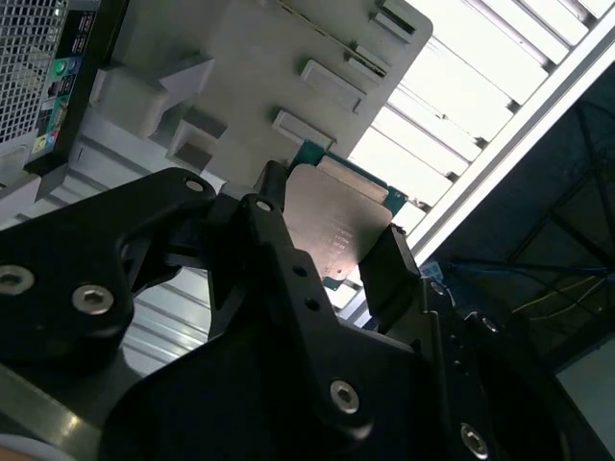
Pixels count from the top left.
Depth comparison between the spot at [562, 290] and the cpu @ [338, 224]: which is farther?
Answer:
the spot at [562, 290]
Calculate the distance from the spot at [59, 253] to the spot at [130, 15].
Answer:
306 millimeters
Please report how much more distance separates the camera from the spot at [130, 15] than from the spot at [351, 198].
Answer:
160 millimeters
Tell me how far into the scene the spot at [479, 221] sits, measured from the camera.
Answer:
1242 millimeters
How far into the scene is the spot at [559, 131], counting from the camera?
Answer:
1100 millimeters
